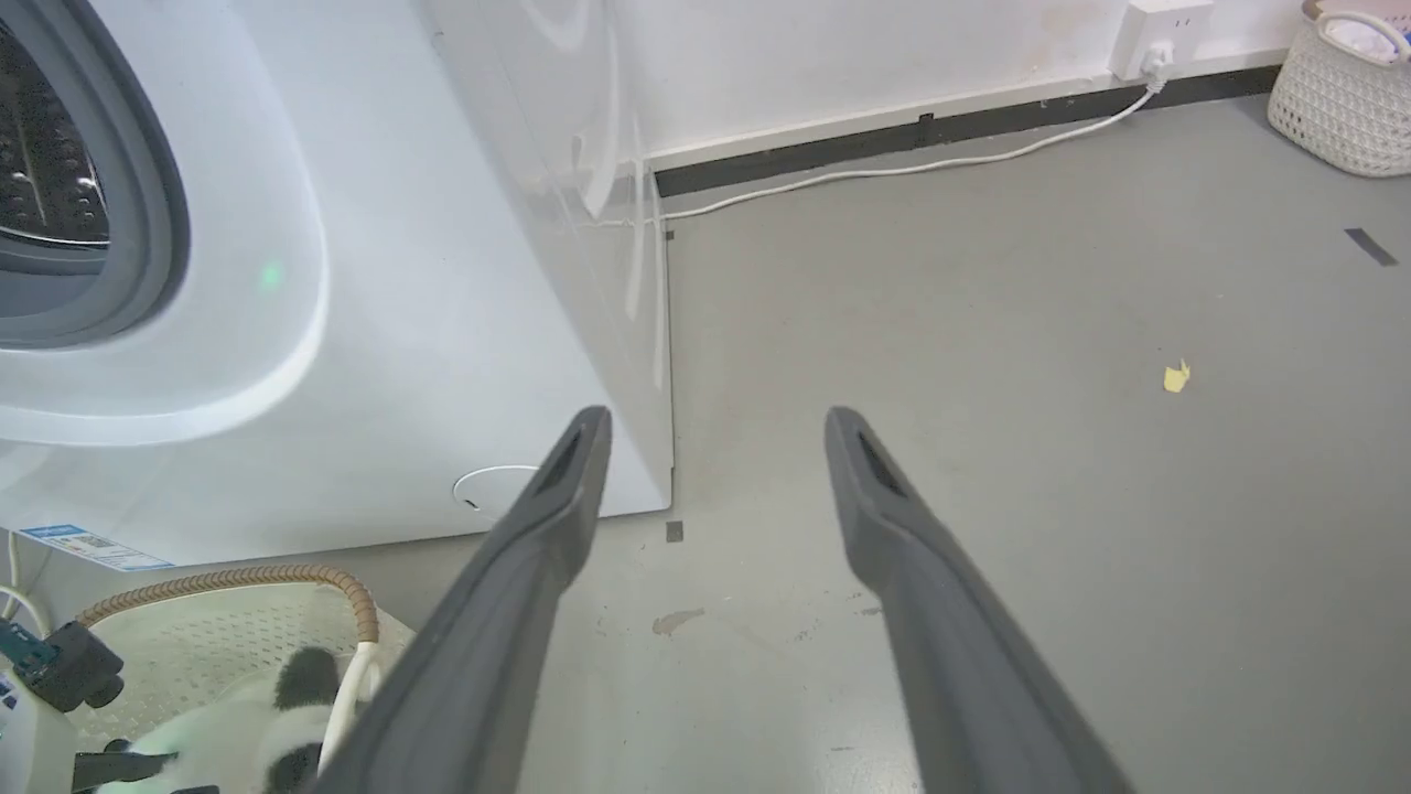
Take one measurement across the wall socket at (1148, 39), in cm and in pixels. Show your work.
Real size ≈ 10.5 cm
Edge pixels: (1117, 39), (1201, 39)
Apparent size = 1201 − 1117 = 84 px
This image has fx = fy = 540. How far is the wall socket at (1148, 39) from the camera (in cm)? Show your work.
Distance from the camera = focal length × real size / apparent size = 540 × 10.5 / 84 = 67.5 cm
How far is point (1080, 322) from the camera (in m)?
0.569
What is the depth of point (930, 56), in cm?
68.1
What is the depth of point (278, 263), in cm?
27.3
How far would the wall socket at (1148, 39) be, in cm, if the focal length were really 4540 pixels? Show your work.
Distance from the camera = focal length × real size / apparent size = 4540 × 10.5 / 84 = 567.5 cm
